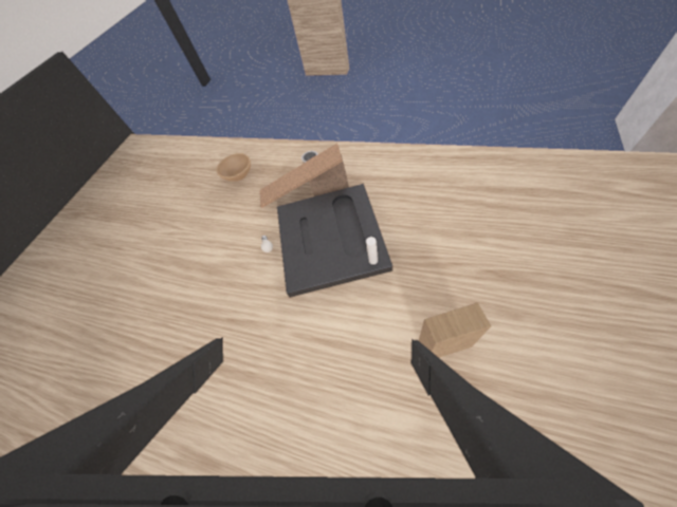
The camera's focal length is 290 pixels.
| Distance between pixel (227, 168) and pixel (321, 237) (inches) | 13.5 |
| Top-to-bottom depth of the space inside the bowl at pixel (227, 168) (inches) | 1.2 |
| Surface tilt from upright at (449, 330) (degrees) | 90 |
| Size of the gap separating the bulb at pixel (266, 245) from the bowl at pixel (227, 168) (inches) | 7.3 |
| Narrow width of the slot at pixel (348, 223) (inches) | 1.7 |
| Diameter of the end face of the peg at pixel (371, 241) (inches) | 0.6 |
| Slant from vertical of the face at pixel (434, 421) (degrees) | 90 |
